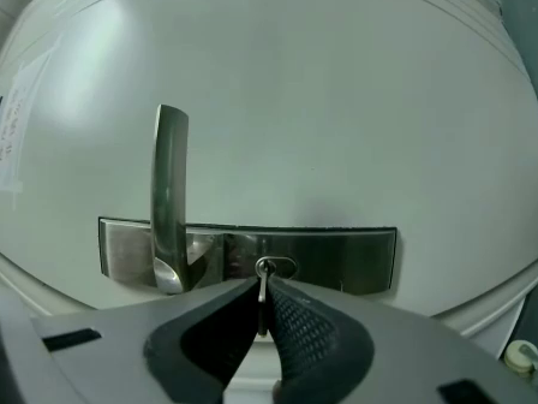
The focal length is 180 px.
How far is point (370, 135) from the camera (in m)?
0.177
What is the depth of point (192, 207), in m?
0.170
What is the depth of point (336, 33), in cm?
18.6
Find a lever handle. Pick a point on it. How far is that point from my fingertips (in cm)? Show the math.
Where the fingertips would meet: at (255, 275), depth ~ 10.7 cm
Lever handle: at (169, 192), depth ~ 10.8 cm
Forward = object depth - fingertip depth = 10.8 - 10.7 = 0.1 cm
Right of the fingertips ~ -5.5 cm
Down from the fingertips ~ -5.1 cm
Total distance = sqrt(forward**2 + right**2 + down**2) = sqrt(0.1**2 + (-5.5)**2 + (-5.1)**2) = 7.5 cm
